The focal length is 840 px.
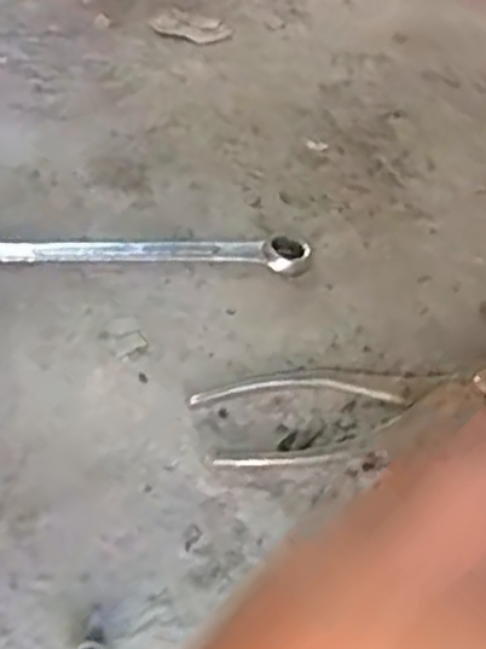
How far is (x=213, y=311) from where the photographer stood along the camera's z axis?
499 millimetres

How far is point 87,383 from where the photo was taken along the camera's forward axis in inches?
17.72

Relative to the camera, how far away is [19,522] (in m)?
0.39

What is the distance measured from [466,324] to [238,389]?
146 millimetres

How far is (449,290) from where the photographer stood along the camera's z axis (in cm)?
52.8

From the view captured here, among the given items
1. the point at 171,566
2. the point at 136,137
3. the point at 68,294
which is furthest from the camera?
the point at 136,137

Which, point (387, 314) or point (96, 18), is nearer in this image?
point (387, 314)

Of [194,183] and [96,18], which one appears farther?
[96,18]

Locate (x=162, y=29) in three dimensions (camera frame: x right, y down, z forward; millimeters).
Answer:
(-75, -277, 772)

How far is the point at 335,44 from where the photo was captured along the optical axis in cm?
77.5

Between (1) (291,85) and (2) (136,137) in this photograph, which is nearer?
(2) (136,137)

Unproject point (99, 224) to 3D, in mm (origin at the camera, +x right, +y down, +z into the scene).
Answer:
(-95, -67, 551)

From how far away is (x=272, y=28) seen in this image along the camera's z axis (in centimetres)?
78.5

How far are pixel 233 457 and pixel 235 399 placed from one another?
0.04m

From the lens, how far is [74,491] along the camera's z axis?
402 mm

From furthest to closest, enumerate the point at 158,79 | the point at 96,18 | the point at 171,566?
the point at 96,18, the point at 158,79, the point at 171,566

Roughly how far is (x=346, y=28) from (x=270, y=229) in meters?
0.34

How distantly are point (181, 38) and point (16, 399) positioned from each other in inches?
17.51

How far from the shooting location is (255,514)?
40.4 centimetres

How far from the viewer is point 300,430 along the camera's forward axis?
441mm

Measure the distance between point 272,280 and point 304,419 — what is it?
0.11 m

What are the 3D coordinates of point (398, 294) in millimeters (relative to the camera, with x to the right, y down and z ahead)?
(92, -19, 520)

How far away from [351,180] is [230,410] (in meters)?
0.23
